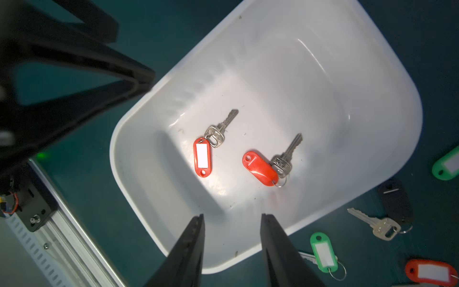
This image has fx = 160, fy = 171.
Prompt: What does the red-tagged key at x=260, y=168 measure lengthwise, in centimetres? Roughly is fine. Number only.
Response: 5

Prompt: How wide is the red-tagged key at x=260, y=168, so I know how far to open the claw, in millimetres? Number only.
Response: 21

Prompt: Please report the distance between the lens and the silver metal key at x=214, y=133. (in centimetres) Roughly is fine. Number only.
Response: 20

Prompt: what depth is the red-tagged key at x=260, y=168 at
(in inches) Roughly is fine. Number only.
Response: 8

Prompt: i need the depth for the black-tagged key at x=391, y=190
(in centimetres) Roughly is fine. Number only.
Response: 18

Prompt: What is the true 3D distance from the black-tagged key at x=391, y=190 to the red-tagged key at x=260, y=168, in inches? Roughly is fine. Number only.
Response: 6

